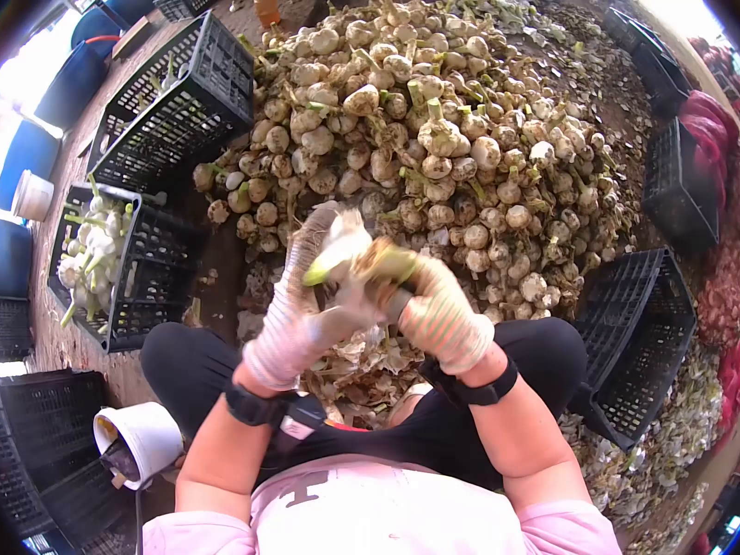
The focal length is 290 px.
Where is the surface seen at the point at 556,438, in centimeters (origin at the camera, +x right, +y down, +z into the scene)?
(19.6, 16.7, 21.6)

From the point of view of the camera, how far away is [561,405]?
274mm

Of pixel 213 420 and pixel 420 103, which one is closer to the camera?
pixel 213 420

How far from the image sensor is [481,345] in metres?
0.218

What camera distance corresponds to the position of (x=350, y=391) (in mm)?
604

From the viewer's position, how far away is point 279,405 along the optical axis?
23.8 cm

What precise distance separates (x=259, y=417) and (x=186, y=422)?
0.183 metres

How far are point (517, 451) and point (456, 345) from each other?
14.5 cm

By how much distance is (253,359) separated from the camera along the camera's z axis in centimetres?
22.1

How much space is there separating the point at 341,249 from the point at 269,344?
10.0 centimetres

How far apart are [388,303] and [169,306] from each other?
53.8 centimetres

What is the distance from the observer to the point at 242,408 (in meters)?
0.217

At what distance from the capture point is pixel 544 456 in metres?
0.209

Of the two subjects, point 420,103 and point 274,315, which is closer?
point 274,315

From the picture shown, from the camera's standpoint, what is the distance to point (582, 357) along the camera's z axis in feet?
0.871

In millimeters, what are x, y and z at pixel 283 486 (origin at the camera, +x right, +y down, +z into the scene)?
(-84, 197, 207)

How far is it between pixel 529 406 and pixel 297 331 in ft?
0.749

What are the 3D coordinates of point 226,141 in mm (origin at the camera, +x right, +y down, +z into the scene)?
(-328, -314, 536)

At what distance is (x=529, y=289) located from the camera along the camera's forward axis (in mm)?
539

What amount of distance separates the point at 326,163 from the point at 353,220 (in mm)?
360
